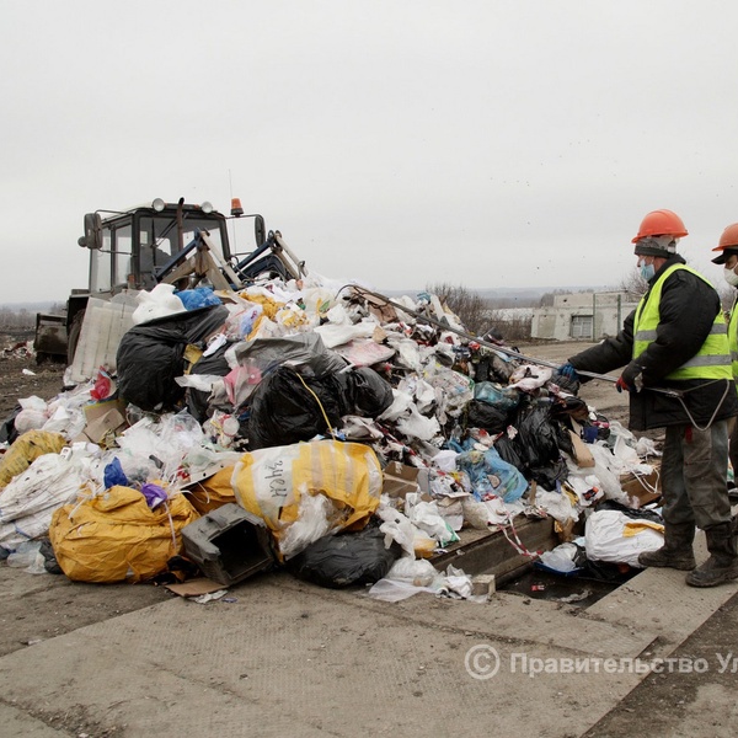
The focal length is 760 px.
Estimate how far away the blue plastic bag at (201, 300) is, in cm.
630.9
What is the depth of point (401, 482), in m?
4.555
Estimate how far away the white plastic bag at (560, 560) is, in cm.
471.5
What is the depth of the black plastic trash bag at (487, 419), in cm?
563.7
